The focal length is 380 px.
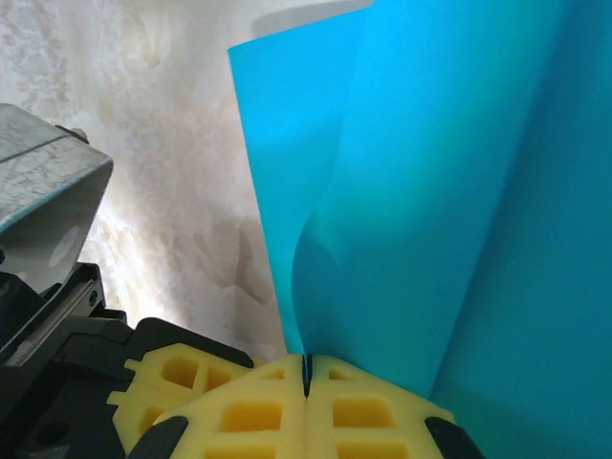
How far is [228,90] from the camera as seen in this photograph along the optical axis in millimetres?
110

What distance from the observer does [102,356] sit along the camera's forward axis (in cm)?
10.4

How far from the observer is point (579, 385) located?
6.0cm

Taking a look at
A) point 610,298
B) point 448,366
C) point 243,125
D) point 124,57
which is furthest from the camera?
point 124,57

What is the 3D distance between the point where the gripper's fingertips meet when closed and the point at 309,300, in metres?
0.018

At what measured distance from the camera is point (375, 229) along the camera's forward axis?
0.077m

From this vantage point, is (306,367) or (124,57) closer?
(306,367)

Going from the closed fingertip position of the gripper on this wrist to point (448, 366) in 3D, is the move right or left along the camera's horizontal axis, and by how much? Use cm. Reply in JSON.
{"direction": "right", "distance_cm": 2.9}

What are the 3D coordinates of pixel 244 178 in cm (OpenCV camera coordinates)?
(-1.9, -1.7, 11.5)

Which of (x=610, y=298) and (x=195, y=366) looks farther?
(x=195, y=366)

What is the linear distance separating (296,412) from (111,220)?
0.208 m

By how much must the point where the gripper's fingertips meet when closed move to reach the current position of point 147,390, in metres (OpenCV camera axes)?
(-0.043, 0.007, 0.007)

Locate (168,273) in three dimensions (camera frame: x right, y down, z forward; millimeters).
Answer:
(-67, 20, 182)

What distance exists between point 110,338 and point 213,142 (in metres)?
0.068

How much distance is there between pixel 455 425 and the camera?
6.1 centimetres

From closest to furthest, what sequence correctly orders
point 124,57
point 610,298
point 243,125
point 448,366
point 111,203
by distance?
point 610,298 → point 448,366 → point 243,125 → point 124,57 → point 111,203

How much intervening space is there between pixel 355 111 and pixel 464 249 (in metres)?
0.033

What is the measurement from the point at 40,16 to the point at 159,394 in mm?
257

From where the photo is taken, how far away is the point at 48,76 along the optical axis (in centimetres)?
25.9

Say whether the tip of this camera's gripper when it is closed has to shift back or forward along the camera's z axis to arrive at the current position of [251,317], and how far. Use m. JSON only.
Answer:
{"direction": "forward", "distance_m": 0.040}

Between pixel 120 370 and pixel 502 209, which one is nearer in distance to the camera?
pixel 502 209

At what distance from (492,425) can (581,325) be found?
1.12 inches

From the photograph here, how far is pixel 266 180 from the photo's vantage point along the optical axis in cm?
10.1

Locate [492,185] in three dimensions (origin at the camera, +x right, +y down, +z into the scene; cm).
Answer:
(3.1, -0.8, 6.2)

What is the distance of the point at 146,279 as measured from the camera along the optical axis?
0.209 metres

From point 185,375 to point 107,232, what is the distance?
166 millimetres

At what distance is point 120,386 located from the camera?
0.100 meters
